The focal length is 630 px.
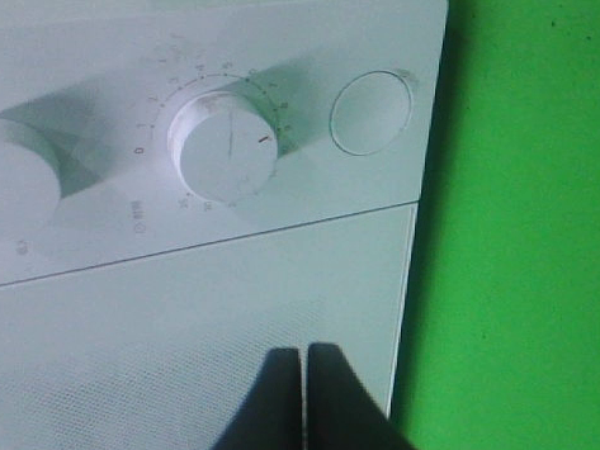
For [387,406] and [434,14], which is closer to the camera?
[434,14]

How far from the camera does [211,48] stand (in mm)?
211

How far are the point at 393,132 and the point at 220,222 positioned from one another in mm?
78

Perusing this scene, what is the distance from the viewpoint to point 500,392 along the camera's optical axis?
267 millimetres

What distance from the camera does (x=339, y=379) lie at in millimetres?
101

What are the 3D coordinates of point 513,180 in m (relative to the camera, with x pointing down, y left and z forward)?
(-0.017, -0.079, 0.239)

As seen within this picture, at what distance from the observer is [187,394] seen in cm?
29.6

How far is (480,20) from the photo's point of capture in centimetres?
24.2

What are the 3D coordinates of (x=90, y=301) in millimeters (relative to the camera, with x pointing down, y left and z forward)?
(30, 83, 251)

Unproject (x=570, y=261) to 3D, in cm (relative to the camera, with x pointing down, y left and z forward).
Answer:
(1.2, -9.0, 21.5)

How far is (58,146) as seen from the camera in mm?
212

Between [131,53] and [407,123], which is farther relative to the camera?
[407,123]

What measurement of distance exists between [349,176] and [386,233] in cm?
3.8

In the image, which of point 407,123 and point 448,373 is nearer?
point 407,123

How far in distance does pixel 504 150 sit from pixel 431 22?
0.179 ft

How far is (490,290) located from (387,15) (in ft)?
0.386

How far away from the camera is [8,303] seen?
0.785 ft

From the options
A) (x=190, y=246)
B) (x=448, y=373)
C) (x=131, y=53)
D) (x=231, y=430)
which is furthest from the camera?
(x=448, y=373)

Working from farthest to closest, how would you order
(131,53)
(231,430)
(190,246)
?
(190,246) → (131,53) → (231,430)

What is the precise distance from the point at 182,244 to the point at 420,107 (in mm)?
108

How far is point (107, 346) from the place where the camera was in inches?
10.45

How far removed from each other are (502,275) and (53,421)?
0.659 ft

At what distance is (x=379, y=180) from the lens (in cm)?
26.4
